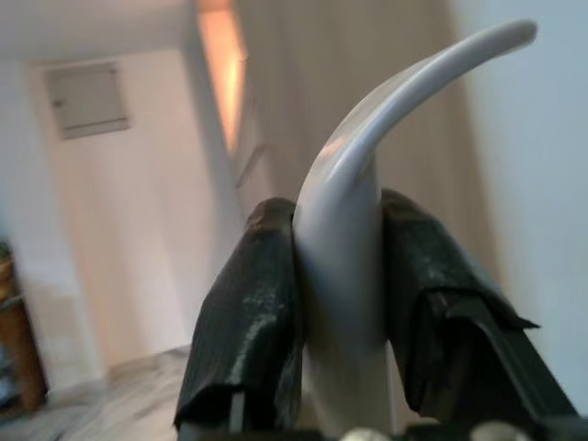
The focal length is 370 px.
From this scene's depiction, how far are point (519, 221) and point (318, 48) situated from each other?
1.820ft

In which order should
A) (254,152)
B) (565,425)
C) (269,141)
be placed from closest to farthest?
(565,425) < (269,141) < (254,152)

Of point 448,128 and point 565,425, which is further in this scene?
point 448,128

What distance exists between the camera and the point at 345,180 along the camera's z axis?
2.54 inches

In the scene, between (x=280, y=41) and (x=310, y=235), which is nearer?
(x=310, y=235)

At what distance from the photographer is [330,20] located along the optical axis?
2.577 feet

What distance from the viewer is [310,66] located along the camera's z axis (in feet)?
2.564

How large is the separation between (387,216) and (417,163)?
785mm

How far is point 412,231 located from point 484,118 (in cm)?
86.6

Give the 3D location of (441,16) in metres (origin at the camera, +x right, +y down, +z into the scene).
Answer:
(0.327, -0.438, 0.816)

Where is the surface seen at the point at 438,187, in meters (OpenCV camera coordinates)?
(0.321, -0.060, 0.818)

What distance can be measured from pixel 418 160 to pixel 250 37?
441 mm

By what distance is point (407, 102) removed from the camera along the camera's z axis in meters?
0.062

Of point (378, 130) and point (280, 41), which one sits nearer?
point (378, 130)

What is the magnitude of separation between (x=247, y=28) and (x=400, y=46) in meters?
0.329

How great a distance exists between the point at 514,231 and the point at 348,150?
2.816 feet

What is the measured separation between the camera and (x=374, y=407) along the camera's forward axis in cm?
8.7

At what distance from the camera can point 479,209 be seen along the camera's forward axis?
83.5 centimetres

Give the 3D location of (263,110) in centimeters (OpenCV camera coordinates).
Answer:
(-6.3, -21.8, 77.6)

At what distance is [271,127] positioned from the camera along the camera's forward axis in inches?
30.58

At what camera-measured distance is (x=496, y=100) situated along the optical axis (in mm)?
769

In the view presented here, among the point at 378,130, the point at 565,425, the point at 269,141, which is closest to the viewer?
the point at 378,130

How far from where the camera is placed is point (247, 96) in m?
0.804
